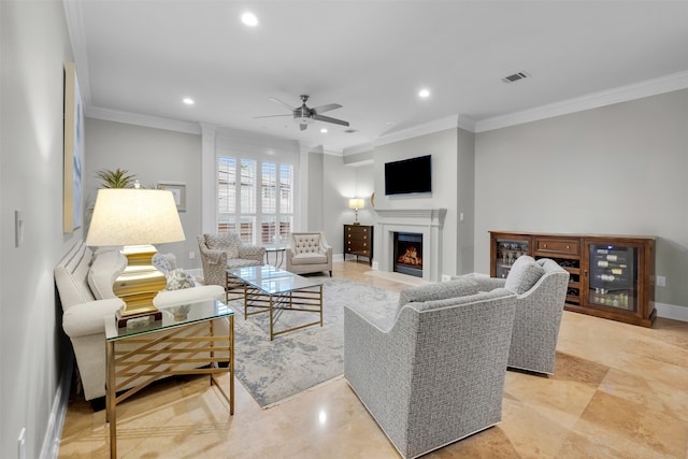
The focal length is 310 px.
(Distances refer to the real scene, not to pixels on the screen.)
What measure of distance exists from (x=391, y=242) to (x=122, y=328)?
509 centimetres

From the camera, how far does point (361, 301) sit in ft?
13.9

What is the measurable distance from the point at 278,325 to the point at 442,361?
2194 millimetres

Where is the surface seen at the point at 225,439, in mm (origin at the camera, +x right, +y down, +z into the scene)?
(-631, 1113, 1670)

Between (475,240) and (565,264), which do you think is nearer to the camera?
(565,264)

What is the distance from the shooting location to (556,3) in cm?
237

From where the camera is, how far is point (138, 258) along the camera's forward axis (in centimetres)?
179

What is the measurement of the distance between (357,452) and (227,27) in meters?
3.25

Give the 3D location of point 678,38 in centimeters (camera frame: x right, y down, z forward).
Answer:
(298, -170, 280)

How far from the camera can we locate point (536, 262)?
245cm

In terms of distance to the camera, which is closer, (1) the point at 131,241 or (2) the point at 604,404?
(1) the point at 131,241

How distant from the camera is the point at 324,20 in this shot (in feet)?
8.55

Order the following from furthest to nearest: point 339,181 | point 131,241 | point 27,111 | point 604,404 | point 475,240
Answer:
point 339,181 > point 475,240 > point 604,404 > point 131,241 > point 27,111

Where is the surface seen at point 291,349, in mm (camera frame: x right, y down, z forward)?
(-449, 1038, 2711)

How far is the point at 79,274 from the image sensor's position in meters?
2.21

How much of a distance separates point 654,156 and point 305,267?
495cm

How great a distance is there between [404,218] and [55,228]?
15.9 ft

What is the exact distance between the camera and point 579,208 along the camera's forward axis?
4246 mm

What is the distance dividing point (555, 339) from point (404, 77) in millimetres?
3012

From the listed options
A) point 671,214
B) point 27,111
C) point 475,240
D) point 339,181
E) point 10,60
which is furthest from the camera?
point 339,181

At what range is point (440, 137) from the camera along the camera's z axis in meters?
5.28

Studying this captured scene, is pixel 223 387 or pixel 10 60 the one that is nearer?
pixel 10 60

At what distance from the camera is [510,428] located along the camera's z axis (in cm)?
175
